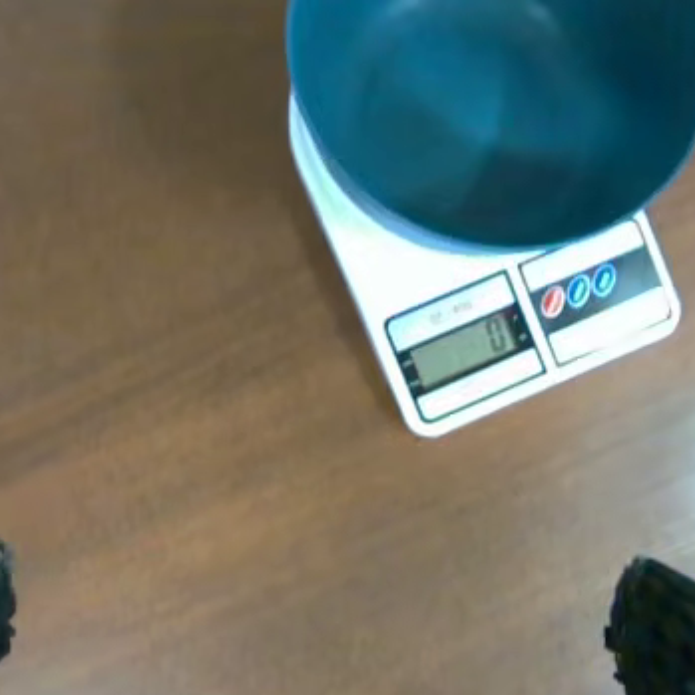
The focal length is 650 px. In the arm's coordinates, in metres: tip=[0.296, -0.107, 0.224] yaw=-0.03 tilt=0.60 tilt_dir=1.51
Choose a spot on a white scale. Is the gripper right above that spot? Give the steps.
White scale: pixel (492, 325)
Going straight down, the gripper lands at: (309, 494)
Error right in the picture ≈ 0.088 m
Error up in the picture ≈ 0.085 m
Picture right, in the arm's axes = (cos(yaw), sin(yaw)) = (cos(-0.03), sin(-0.03)) = (1.000, -0.030)
Picture up, in the arm's axes = (-sin(yaw), cos(yaw)) = (0.030, 1.000)
Move = error right × picture right + error up × picture up = 0.088 × (1.000, -0.030) + 0.085 × (0.030, 1.000) = (0.091, 0.082) m
Goal = tip + move = (0.296, -0.107) + (0.091, 0.082) = (0.387, -0.025) m
Length of the move = √(0.091² + 0.082²) = 0.122 m
Lined up (within 0.02 m)? 0.122 ≥ 0.02, so no
